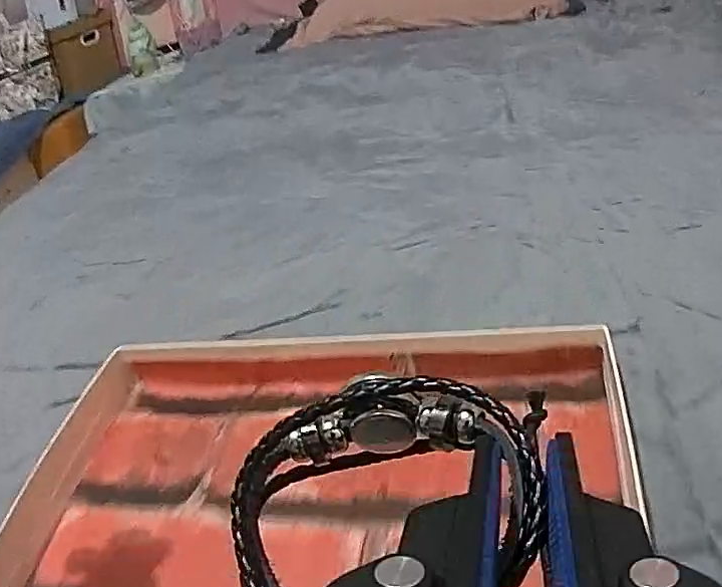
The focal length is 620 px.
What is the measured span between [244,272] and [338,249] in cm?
8.7

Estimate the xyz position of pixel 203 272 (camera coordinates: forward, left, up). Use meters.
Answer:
(0.562, 0.147, 0.019)

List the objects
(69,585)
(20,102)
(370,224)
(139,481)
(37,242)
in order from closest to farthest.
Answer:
(69,585), (139,481), (370,224), (37,242), (20,102)

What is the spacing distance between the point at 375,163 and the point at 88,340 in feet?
1.19

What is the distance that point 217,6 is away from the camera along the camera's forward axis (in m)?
1.81

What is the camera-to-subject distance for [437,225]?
0.53 metres

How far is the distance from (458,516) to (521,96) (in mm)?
786

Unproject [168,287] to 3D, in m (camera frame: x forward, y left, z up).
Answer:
(0.553, 0.178, 0.006)

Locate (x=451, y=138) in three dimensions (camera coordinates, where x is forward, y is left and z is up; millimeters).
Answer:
(702, -101, 180)

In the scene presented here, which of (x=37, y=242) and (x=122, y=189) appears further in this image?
(x=122, y=189)

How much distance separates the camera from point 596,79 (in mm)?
813

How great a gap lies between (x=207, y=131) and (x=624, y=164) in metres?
0.64

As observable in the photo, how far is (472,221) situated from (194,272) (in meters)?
0.26

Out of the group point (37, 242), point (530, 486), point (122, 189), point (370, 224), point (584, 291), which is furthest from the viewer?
point (122, 189)

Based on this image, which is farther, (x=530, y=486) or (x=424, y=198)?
(x=424, y=198)

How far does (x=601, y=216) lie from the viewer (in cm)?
49.2

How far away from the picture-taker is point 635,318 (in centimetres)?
37.6

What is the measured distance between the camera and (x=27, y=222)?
81.8cm

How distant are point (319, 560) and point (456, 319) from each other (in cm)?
19.7

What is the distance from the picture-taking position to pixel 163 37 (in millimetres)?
2040

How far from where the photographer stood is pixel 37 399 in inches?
17.80

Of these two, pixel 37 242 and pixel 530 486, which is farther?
pixel 37 242

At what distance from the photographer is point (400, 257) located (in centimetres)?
50.3
